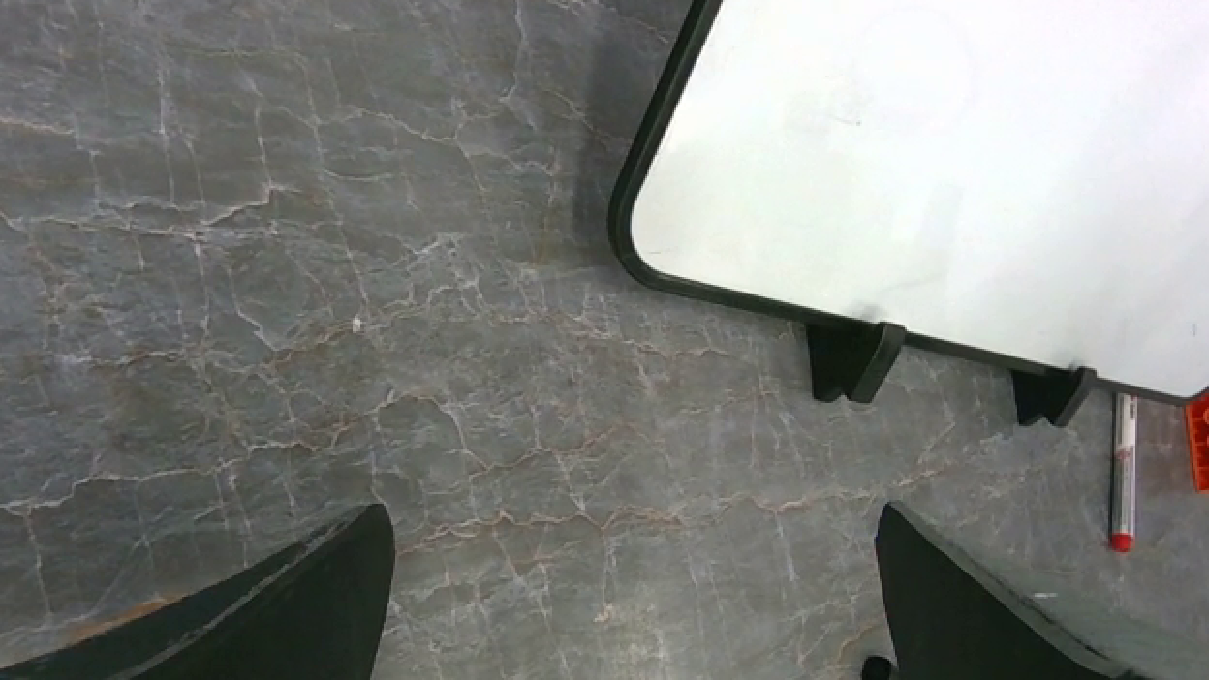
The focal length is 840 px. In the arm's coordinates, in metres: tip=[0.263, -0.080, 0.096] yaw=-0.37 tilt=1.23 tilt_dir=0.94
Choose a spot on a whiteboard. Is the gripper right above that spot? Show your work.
Whiteboard: pixel (1039, 155)
Going straight down, the gripper lands at: (437, 563)
Error right in the picture ~ 0.179 m
Error up in the picture ~ 0.147 m
Picture right, in the arm's axes = (cos(yaw), sin(yaw)) = (cos(-0.37), sin(-0.37)) = (0.932, -0.362)
Picture up, in the arm's axes = (-sin(yaw), cos(yaw)) = (0.362, 0.932)
Move = error right * picture right + error up * picture up = 0.179 * (0.932, -0.362) + 0.147 * (0.362, 0.932) = (0.220, 0.072) m
New position = tip + move = (0.263, -0.080) + (0.220, 0.072) = (0.483, -0.008) m
Length of the move = sqrt(0.220**2 + 0.072**2) = 0.231 m
Lined up (within 0.02 m)? 0.231 >= 0.02, so no
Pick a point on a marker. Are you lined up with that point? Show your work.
Marker: pixel (1124, 415)
Going straight down, the gripper lands at: (437, 563)
Error right in the picture ~ 0.397 m
Error up in the picture ~ 0.105 m
Picture right, in the arm's axes = (cos(yaw), sin(yaw)) = (cos(-0.37), sin(-0.37)) = (0.932, -0.362)
Picture up, in the arm's axes = (-sin(yaw), cos(yaw)) = (0.362, 0.932)
Move = error right * picture right + error up * picture up = 0.397 * (0.932, -0.362) + 0.105 * (0.362, 0.932) = (0.408, -0.046) m
New position = tip + move = (0.263, -0.080) + (0.408, -0.046) = (0.671, -0.126) m
Length of the move = sqrt(0.408**2 + (-0.046)**2) = 0.411 m
Lined up (within 0.02 m)? 0.411 >= 0.02, so no
